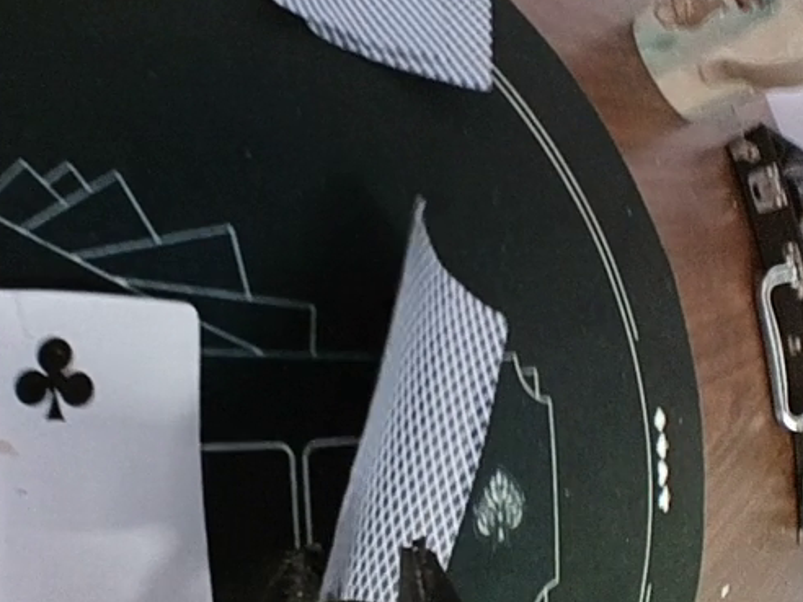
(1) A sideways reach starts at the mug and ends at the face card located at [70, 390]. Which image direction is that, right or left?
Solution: left
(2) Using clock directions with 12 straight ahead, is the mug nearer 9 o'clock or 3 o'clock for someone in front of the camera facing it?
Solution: 9 o'clock
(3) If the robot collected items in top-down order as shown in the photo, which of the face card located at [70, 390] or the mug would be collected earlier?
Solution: the mug
